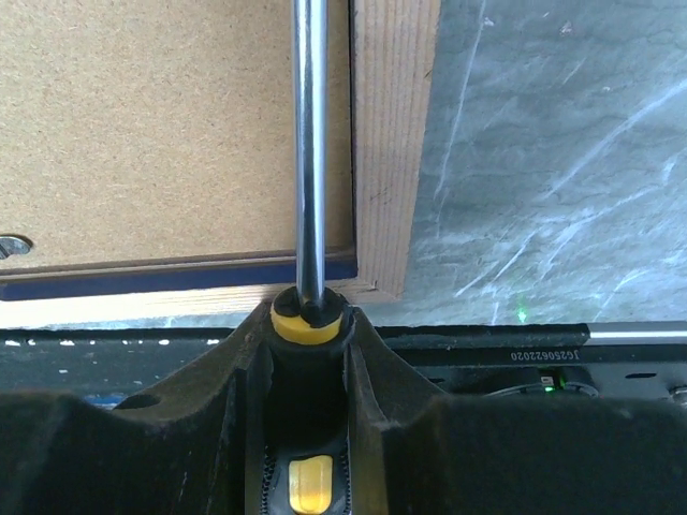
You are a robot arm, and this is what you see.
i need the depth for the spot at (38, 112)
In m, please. 0.107 m
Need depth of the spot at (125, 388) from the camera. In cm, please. 23.5 cm
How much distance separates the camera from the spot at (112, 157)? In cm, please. 11.9 cm
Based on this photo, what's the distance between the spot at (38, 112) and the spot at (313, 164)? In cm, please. 6.7 cm
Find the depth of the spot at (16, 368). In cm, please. 21.0 cm
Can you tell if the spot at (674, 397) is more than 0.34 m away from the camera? Nope
